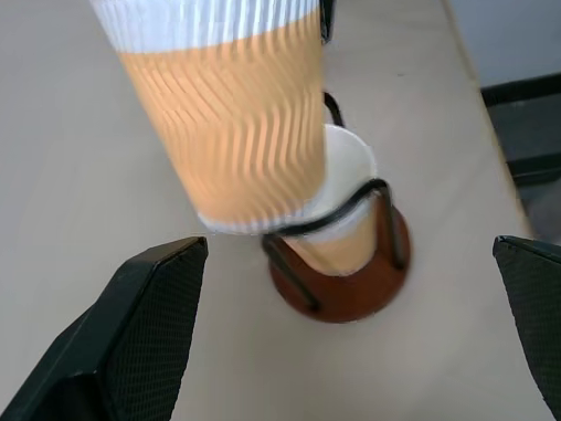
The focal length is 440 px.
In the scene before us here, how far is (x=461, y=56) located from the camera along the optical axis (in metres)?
0.369

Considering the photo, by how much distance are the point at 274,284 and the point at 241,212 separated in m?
0.158

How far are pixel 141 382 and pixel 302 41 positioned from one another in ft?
0.337

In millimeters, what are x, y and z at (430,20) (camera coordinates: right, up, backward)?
(139, 177, -397)

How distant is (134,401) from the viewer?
0.218 feet

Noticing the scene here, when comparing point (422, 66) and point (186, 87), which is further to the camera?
point (422, 66)

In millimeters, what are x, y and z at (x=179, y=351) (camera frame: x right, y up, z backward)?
(-19, -27, -84)

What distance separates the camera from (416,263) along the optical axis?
0.295 m

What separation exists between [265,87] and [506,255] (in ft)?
0.267

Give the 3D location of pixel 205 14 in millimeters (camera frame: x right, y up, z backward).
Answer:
(-19, 51, -115)

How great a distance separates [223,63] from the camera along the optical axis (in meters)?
0.124

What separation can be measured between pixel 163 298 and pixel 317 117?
3.67 inches

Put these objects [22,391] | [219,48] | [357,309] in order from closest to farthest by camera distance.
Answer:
[22,391], [219,48], [357,309]

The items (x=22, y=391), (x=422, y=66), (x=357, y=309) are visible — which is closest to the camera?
(x=22, y=391)

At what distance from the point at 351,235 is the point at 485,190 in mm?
133

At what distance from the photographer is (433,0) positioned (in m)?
0.408

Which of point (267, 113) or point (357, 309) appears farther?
point (357, 309)

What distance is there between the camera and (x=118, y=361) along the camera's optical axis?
0.206 ft

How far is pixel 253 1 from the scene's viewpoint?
11.5cm

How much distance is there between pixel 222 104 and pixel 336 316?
0.193 meters

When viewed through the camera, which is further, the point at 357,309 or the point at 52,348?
the point at 357,309

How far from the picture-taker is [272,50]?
125 mm

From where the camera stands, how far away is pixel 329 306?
0.291 meters
